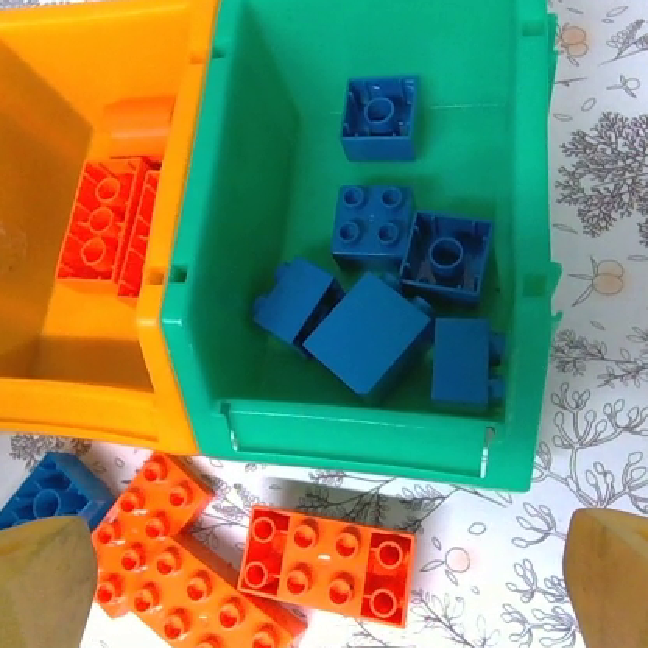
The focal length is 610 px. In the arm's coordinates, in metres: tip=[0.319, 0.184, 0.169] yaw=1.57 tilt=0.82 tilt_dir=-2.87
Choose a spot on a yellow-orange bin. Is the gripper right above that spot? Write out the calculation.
Yellow-orange bin: pixel (17, 348)
Where the gripper would land: (435, 531)
Offset right in the image ≈ -0.188 m
Offset up in the image ≈ 0.084 m
Image right, in the arm's axes = (cos(yaw), sin(yaw)) = (cos(1.57), sin(1.57)) = (0.001, 1.000)
Image up, in the arm's axes = (-sin(yaw), cos(yaw)) = (-1.000, 0.001)
Move = offset right * image right + offset up * image up = -0.188 * (0.001, 1.000) + 0.084 * (-1.000, 0.001) = (-0.084, -0.188) m
Target = tip + move = (0.319, 0.184) + (-0.084, -0.188) = (0.235, -0.004) m
Distance to move = sqrt((-0.084)^2 + (-0.188)^2) = 0.206 m
Lined up (within 0.02 m)? 0.206 >= 0.02, so no
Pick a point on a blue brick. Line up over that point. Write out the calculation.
Blue brick: pixel (382, 106)
Where the gripper would land: (435, 531)
Offset right in the image ≈ -0.007 m
Offset up in the image ≈ 0.176 m
Image right, in the arm's axes = (cos(yaw), sin(yaw)) = (cos(1.57), sin(1.57)) = (0.001, 1.000)
Image up, in the arm's axes = (-sin(yaw), cos(yaw)) = (-1.000, 0.001)
Move = offset right * image right + offset up * image up = -0.007 * (0.001, 1.000) + 0.176 * (-1.000, 0.001) = (-0.176, -0.007) m
Target = tip + move = (0.319, 0.184) + (-0.176, -0.007) = (0.143, 0.177) m
Distance to move = sqrt((-0.176)^2 + (-0.007)^2) = 0.176 m
Lined up already (within 0.02 m)? 0.176 >= 0.02, so no
